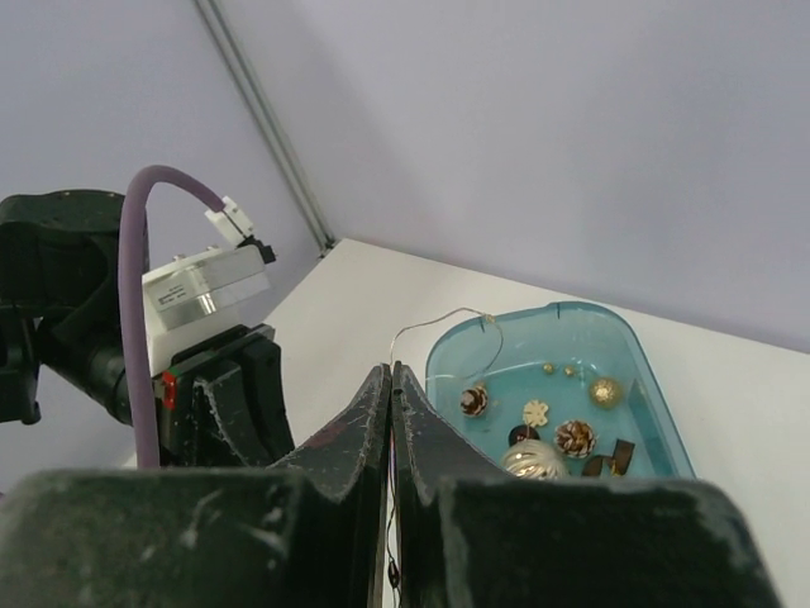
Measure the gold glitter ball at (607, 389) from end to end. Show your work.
Actual size ≈ 3.8 cm
Edges: (594, 403), (616, 381)
Size in the image = √((616 - 594)² + (403 - 381)²) = 31 px
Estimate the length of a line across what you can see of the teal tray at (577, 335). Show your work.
Actual size ≈ 26.5 cm
Edges: (426, 369), (663, 396)
Size in the image = √((663 - 426)² + (396 - 369)²) = 239 px
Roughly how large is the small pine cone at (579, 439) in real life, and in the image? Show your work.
Actual size ≈ 4.2 cm
Edges: (556, 439), (595, 439)
Size in the image = 595 - 556 = 39 px
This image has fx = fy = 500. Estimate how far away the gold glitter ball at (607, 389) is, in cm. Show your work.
Depth = focal length · actual size / size in the image = 500 · 3.8 / 31 = 61.3 cm
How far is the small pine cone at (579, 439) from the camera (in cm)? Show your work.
Depth = focal length · actual size / size in the image = 500 · 4.2 / 39 = 53.8 cm
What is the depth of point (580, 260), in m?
0.701
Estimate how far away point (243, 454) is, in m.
0.262
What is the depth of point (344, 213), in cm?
96.5
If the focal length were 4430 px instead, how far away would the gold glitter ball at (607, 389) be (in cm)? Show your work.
Depth = focal length · actual size / size in the image = 4430 · 3.8 / 31 = 543.0 cm
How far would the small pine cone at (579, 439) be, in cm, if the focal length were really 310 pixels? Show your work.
Depth = focal length · actual size / size in the image = 310 · 4.2 / 39 = 33.4 cm
